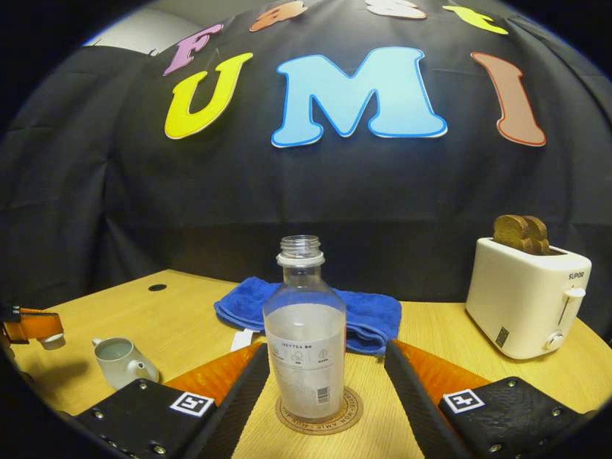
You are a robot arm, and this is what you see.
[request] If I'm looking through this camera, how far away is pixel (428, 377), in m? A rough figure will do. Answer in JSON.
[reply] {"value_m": 0.08}
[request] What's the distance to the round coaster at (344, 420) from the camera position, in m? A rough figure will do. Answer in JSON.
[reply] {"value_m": 0.14}
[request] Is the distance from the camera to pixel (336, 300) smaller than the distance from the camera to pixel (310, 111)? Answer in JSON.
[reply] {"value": true}
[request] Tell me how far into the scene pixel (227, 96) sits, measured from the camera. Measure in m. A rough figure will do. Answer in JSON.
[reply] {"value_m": 0.47}
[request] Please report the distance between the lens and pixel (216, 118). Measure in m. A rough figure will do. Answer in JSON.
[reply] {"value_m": 0.48}
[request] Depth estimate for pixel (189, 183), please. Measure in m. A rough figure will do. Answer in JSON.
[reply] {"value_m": 0.55}
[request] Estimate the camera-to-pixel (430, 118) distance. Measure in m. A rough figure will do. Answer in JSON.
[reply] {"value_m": 0.34}
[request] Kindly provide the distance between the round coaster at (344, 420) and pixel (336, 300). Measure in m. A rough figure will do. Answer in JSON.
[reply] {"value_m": 0.15}
